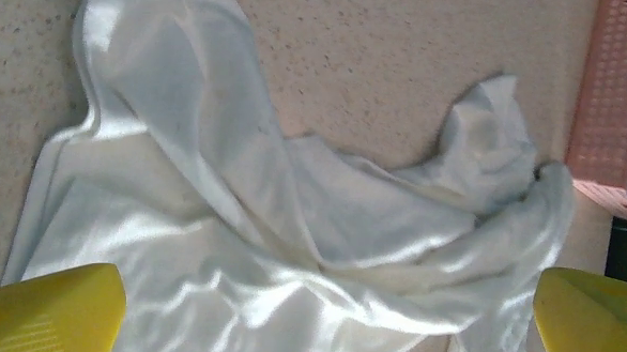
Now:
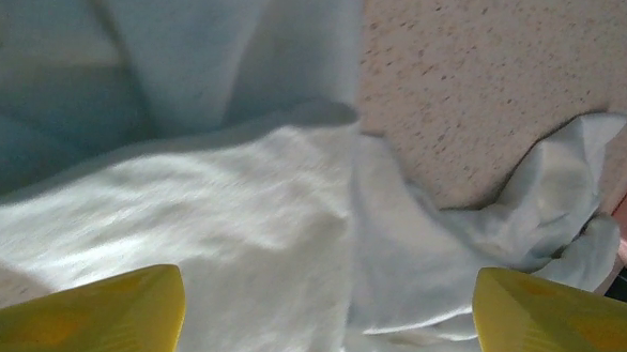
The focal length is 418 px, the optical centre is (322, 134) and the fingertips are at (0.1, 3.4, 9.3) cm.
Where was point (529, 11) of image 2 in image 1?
[395, 16]
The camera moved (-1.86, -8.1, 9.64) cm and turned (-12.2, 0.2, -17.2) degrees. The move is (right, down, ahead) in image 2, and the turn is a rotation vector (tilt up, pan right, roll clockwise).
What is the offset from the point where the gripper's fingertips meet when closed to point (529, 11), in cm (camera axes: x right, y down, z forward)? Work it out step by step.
In image 1: (395, 16)
Lens distortion: small
Corrected for the turn = (395, 16) rotated by (12.2, -0.2, 17.2) degrees = (448, -56)
Shift in x = 448 − 529 = -81 px
Pixels from centre = 448 − 322 = 126 px
Depth = (focal length × move right − pixels from centre × move ahead) ÷ shift = (418 × (-1.86) − 126 × 9.64) ÷ (-81) = (-777.48 − 1214.64) ÷ (-81) = -1992.12 ÷ (-81) = 24.6 cm
Right of the camera = (x − centre x) × depth ÷ focal length = (529 − 322) × 24.6 ÷ 418 = 12.2 cm
Down from the camera = (y − centre y) × depth ÷ focal length = (11 − 134) × 24.6 ÷ 418 = -7.2 cm
Offset = (right, down, depth) − fingertips = (12.2, -7.2, 24.6) − (0.1, 3.4, 9.3) = (12.1, -10.6, 15.3) cm
Would the fingertips close on that exact spot? no
